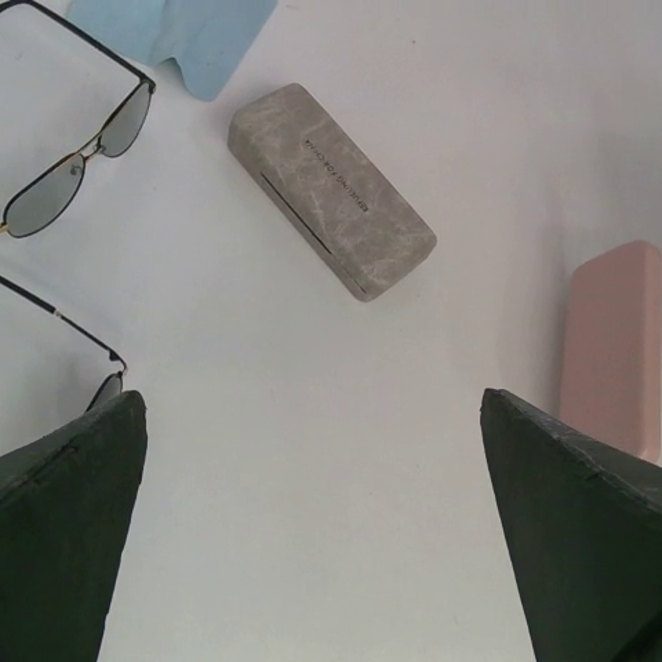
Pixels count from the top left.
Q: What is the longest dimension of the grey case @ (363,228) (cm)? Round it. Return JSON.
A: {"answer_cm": 16}
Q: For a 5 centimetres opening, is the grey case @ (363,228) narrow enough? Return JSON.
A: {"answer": false}
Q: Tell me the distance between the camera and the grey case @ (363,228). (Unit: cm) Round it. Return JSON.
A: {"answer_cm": 40}
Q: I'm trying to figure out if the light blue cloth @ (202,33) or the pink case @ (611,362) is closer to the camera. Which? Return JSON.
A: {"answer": "pink case"}
